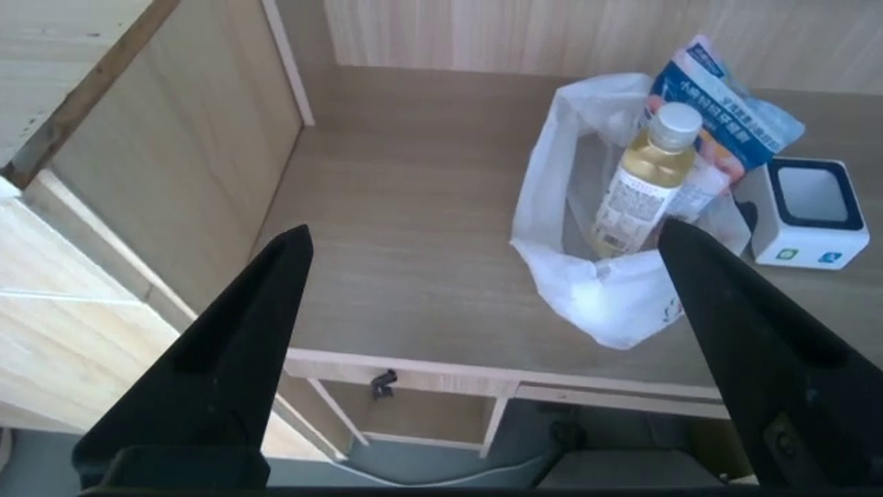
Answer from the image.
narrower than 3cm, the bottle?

No

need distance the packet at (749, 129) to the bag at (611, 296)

About 22.8cm

